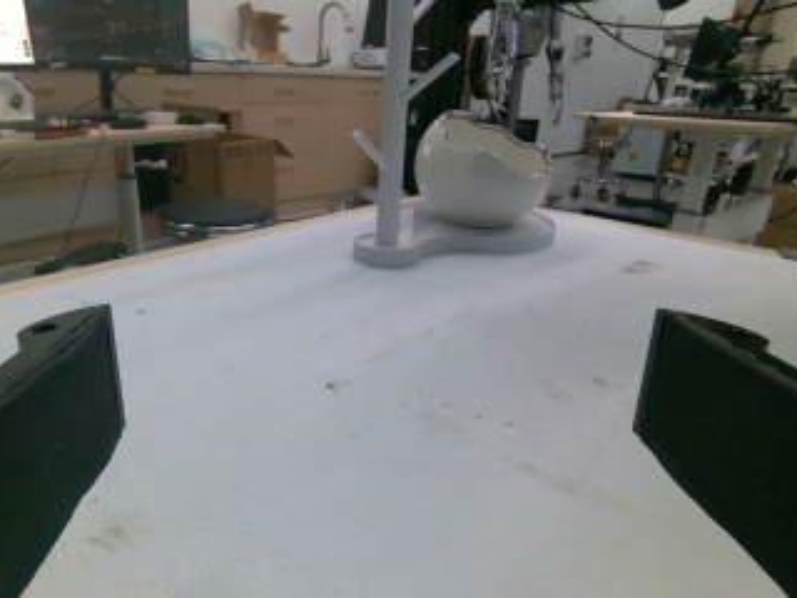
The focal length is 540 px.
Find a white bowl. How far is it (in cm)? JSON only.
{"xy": [484, 170], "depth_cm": 49.9}
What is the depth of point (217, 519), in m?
0.198
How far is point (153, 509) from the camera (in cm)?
20.1
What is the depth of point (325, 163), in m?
3.210
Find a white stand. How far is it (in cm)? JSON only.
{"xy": [394, 247], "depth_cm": 47.8}
